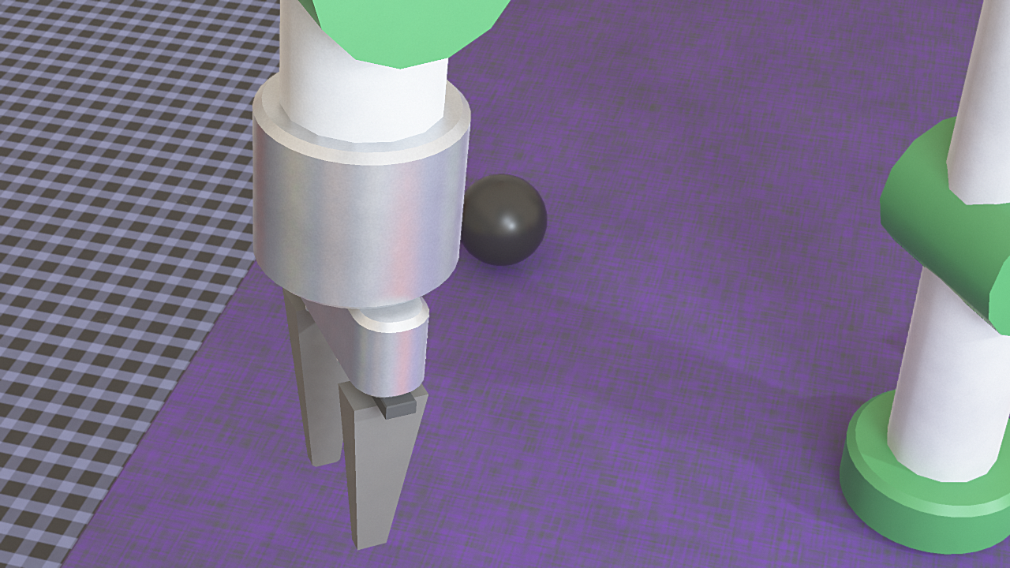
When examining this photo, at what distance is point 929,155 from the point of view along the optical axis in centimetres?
74.8

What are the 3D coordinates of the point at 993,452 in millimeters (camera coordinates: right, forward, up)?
(245, 819, -85)

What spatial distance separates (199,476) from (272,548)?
6.8 centimetres

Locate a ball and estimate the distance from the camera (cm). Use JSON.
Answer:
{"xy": [503, 219], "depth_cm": 97.4}

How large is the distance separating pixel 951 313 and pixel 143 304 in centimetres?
154.9

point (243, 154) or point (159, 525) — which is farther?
point (243, 154)

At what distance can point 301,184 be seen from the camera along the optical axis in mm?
535

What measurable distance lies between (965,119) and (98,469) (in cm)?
140.9

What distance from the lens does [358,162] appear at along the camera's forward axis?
0.53 metres

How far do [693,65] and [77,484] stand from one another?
3.342 ft

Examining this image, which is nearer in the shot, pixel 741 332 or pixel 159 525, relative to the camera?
pixel 159 525

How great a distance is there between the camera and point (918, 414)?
0.81m

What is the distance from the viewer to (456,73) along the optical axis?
1189mm

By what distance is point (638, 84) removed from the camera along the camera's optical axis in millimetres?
1180

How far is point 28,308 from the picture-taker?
2142 mm

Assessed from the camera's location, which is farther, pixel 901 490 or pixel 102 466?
pixel 102 466

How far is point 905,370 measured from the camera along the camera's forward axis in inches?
31.85

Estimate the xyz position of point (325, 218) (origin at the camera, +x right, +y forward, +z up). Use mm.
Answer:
(-59, 539, 22)
